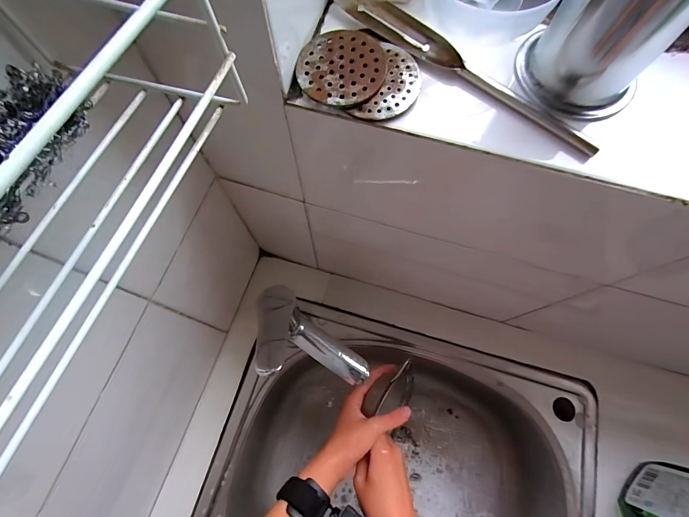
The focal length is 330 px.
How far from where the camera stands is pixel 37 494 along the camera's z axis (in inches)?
9.33

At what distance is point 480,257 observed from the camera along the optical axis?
0.597 metres

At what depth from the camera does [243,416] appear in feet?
1.493

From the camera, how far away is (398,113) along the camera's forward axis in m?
0.206

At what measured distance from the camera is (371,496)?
0.349 meters

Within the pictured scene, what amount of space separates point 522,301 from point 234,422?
18.29 inches

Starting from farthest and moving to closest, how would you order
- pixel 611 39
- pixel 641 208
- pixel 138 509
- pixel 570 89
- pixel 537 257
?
pixel 537 257
pixel 641 208
pixel 138 509
pixel 570 89
pixel 611 39

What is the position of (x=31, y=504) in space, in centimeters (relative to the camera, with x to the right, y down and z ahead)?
(-22.2, 17.4, 23.3)

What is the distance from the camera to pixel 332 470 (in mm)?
353

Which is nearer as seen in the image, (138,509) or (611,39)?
(611,39)

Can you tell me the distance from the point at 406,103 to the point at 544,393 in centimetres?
46.7

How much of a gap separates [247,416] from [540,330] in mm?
507

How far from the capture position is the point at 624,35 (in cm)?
17.7

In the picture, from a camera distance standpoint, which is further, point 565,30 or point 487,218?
point 487,218

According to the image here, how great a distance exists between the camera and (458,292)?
0.544 m

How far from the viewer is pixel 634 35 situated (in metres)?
0.175

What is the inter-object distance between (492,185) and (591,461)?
1.377ft

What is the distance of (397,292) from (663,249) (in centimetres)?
39.9

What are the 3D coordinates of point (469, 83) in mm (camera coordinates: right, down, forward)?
(82, -114, 215)

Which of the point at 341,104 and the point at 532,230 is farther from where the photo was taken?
the point at 532,230

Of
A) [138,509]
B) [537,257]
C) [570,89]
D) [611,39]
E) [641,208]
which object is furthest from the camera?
[537,257]

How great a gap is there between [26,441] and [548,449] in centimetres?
57.0

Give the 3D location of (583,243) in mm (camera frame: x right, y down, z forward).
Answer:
(402, -26, 553)
